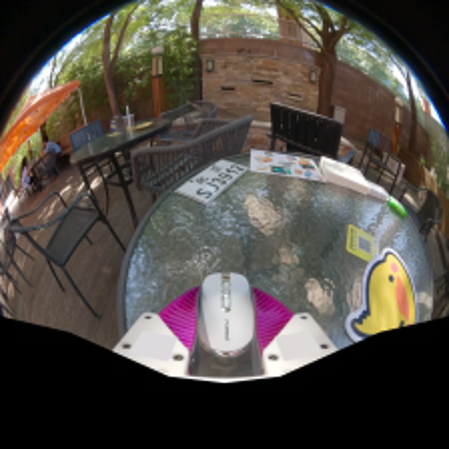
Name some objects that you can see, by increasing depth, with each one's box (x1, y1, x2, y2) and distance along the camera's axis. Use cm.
- yellow card: [347, 224, 377, 263]; 25.8 cm
- dark patio table: [118, 172, 433, 349]; 27.2 cm
- white box: [321, 156, 371, 194]; 40.1 cm
- sticker sheet: [251, 148, 325, 182]; 46.5 cm
- dark patio table: [70, 118, 170, 227]; 74.2 cm
- gray patio chair: [269, 102, 355, 162]; 84.3 cm
- gray patio chair: [158, 100, 216, 142]; 187.1 cm

